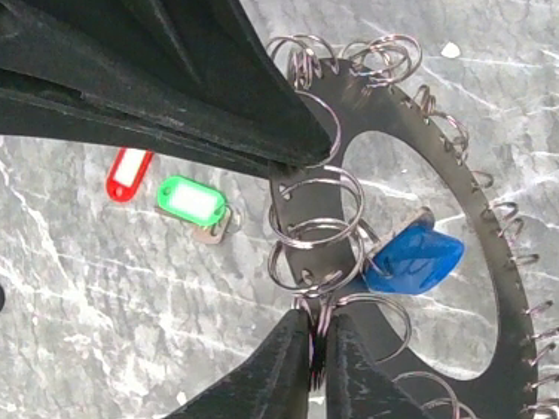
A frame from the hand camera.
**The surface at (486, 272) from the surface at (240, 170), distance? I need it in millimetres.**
roughly 183 millimetres

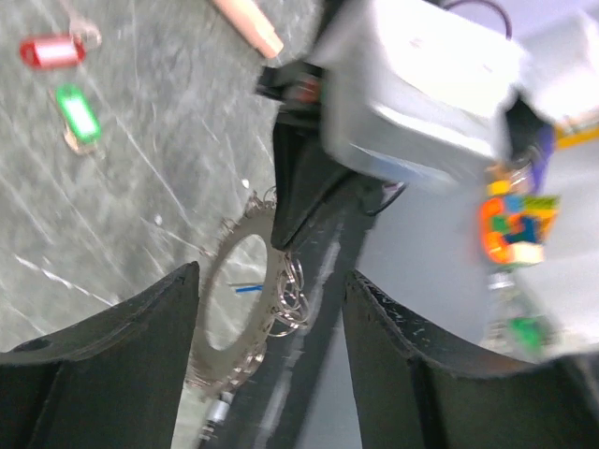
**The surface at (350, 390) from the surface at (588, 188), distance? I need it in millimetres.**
roughly 726 millimetres

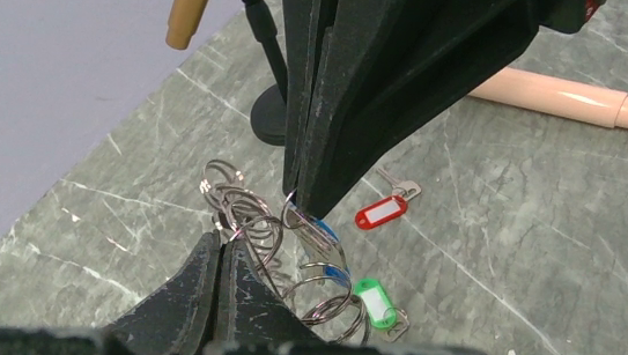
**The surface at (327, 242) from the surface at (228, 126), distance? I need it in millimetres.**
roughly 475 millimetres

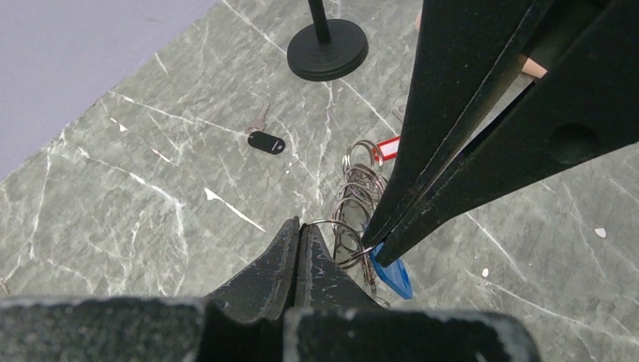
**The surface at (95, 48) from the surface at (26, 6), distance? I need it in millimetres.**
roughly 94 millimetres

